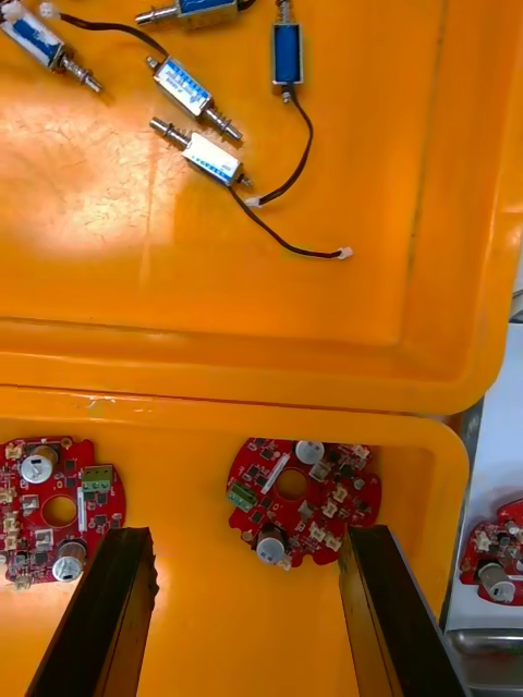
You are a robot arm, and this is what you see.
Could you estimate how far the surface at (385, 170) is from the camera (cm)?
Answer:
24.0 centimetres.
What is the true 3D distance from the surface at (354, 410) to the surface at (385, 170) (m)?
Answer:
0.139 metres.
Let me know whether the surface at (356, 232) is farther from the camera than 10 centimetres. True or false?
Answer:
True.
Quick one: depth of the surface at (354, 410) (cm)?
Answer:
19.2 centimetres.
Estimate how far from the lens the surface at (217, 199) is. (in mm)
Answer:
237 millimetres.
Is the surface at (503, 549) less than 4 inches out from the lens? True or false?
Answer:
False.
